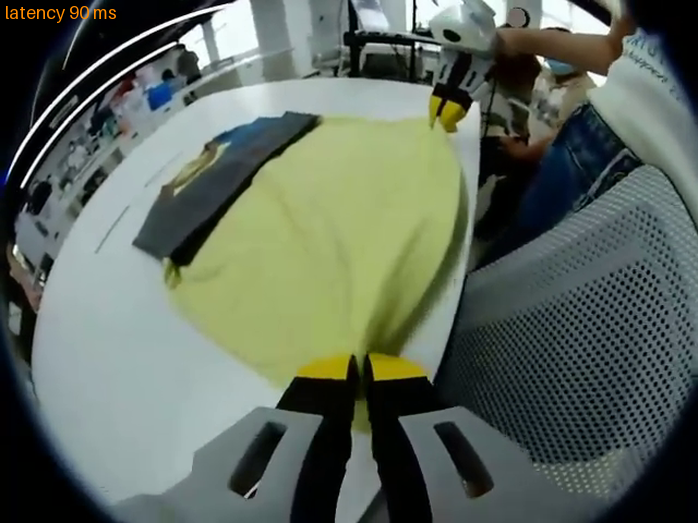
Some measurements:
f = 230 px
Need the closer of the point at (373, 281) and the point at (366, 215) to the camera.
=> Of the point at (373, 281) and the point at (366, 215), the shallower in depth is the point at (373, 281).
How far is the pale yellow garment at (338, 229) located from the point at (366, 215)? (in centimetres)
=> The point at (366, 215) lies at a distance from the pale yellow garment at (338, 229) of about 3.0cm.
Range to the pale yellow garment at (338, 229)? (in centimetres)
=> In this image, the depth of the pale yellow garment at (338, 229) is roughly 19.4cm.
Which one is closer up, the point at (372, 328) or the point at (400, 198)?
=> Between the point at (372, 328) and the point at (400, 198), the one that comes first in depth is the point at (372, 328).
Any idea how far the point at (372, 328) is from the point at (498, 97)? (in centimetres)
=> Taking depth into account, the point at (372, 328) and the point at (498, 97) are 166.8cm apart.
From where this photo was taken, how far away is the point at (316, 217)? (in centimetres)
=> Along the camera's viewing axis, the point at (316, 217) is 20.5cm out.
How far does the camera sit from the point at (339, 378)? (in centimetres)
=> The range from the camera to the point at (339, 378) is 8.7cm.
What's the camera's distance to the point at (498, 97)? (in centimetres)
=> The point at (498, 97) lies at roughly 103.1cm from the camera.
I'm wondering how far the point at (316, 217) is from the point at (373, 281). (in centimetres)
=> In the real scene, the point at (373, 281) and the point at (316, 217) are separated by 9.1cm, point to point.
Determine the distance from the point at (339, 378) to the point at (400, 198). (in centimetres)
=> The distance separating the point at (339, 378) and the point at (400, 198) is roughly 15.8cm.
